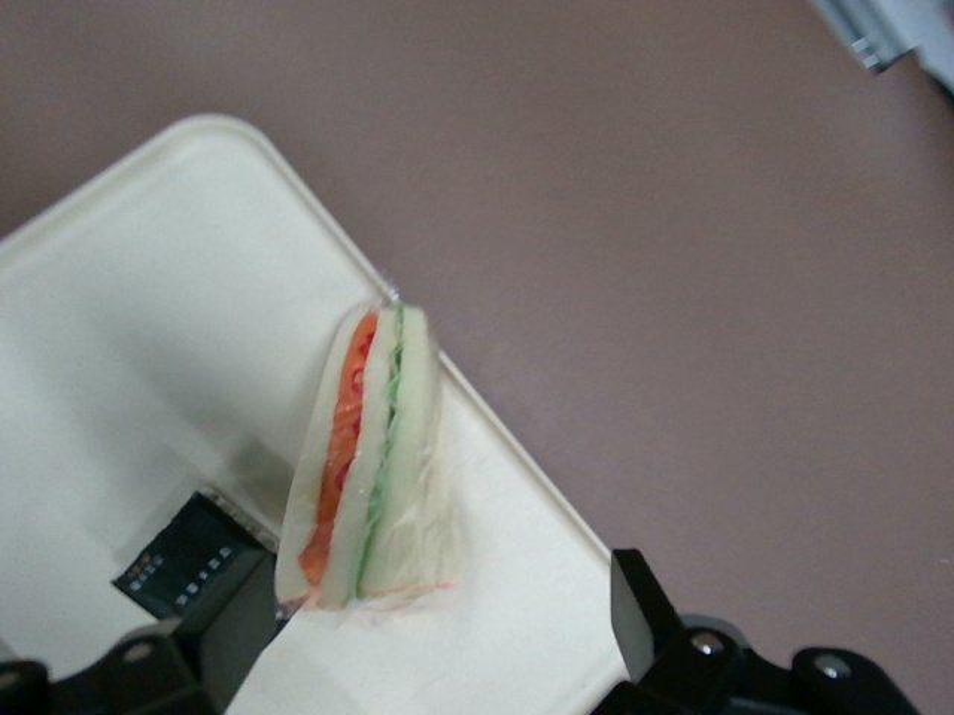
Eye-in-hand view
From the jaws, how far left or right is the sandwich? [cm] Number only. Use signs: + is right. -4.7
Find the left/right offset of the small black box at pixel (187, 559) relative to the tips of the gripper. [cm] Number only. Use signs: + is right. -12.8
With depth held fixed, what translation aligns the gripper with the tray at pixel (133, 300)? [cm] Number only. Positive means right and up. -16.9, 6.5
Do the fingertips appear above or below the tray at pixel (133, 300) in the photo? below
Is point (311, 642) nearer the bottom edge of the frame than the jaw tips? yes
